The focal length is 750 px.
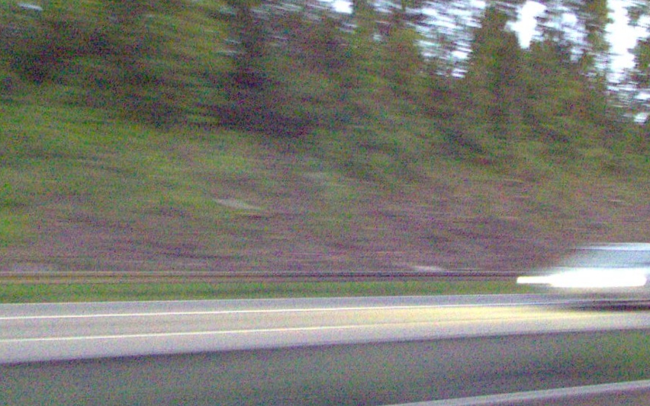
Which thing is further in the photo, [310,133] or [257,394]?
[310,133]

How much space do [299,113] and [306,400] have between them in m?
46.5

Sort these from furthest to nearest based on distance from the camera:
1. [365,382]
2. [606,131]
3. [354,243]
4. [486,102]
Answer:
[606,131] > [486,102] > [354,243] > [365,382]

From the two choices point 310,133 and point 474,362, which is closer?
point 474,362

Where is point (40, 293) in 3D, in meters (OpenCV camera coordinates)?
(-7.60, 2.35, 20.36)

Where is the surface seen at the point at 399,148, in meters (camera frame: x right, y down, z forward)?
(5.40, -3.73, 54.41)

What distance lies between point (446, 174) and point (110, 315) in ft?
135

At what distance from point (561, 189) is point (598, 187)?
21.0ft

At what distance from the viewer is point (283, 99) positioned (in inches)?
2297

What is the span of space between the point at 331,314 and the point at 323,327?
108 inches

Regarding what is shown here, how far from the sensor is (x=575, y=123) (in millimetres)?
66980

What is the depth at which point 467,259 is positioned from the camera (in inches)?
1547

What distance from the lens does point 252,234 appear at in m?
35.7

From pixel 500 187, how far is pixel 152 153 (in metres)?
25.1

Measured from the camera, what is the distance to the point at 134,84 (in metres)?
46.5

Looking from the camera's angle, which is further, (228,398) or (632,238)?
(632,238)

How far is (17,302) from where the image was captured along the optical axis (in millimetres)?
18708

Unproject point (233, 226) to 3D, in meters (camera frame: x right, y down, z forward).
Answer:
(-4.33, 1.10, 36.08)

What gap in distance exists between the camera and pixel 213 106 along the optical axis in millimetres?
53794

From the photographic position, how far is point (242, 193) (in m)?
41.1

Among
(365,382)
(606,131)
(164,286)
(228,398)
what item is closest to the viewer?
(365,382)

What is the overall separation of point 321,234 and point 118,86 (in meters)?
22.7

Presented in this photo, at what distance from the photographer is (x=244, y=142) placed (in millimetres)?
49847
